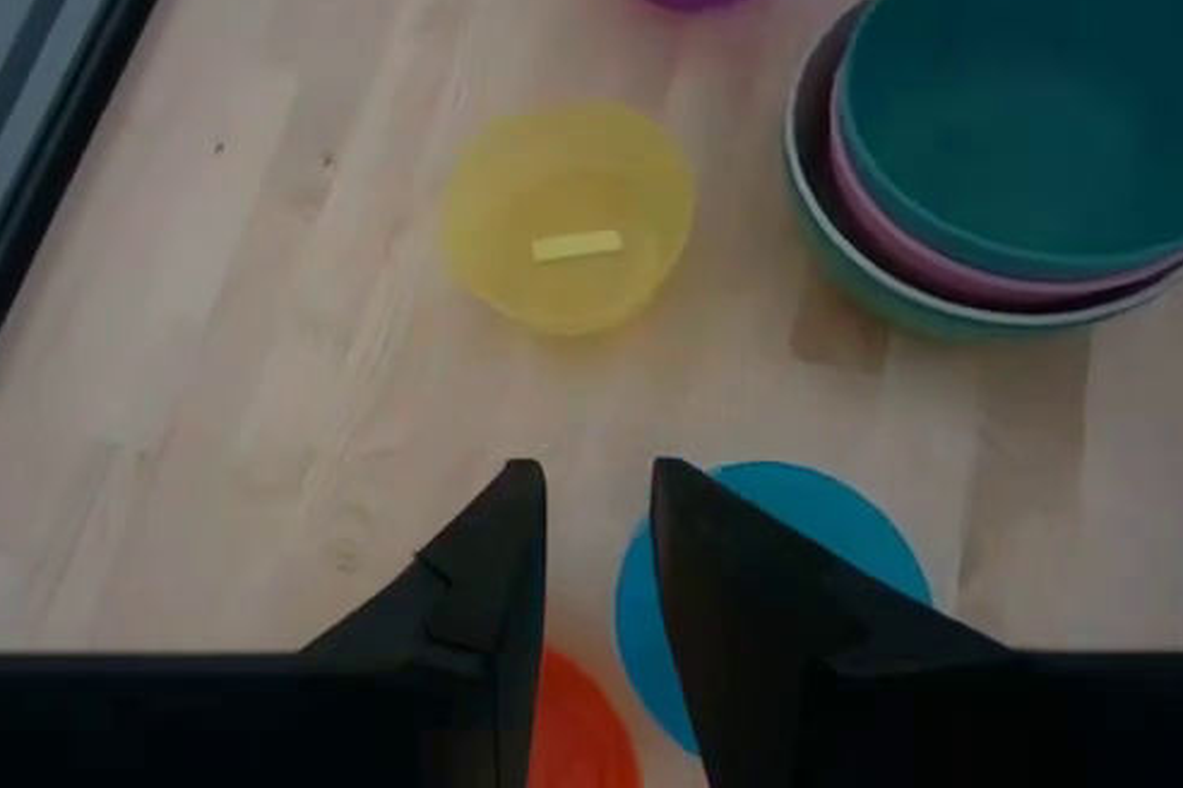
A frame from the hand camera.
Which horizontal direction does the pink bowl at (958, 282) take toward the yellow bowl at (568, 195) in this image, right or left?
left
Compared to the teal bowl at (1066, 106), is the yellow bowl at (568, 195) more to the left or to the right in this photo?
left
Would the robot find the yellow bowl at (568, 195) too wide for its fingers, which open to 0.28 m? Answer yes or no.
No
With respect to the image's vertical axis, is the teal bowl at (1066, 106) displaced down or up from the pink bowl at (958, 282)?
up
